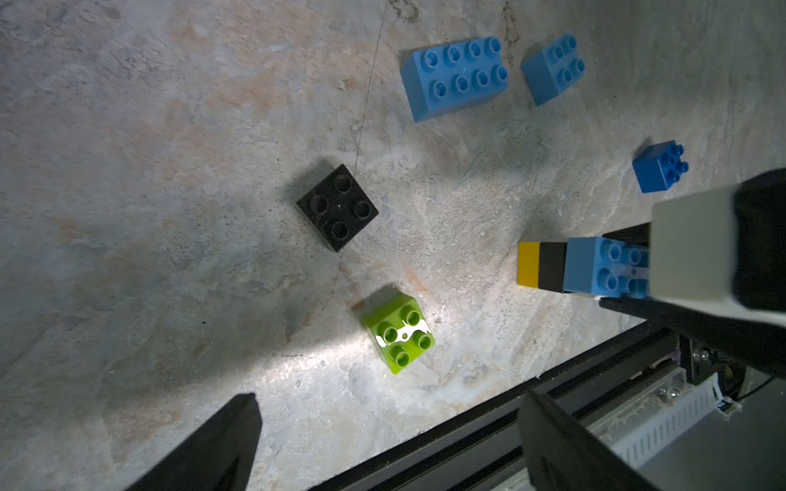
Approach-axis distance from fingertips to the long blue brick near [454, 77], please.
12.8 centimetres

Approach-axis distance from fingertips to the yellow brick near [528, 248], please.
12.2 centimetres

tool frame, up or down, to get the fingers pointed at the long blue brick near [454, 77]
up

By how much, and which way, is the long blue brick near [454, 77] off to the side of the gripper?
4.0 centimetres right

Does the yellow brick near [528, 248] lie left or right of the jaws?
right

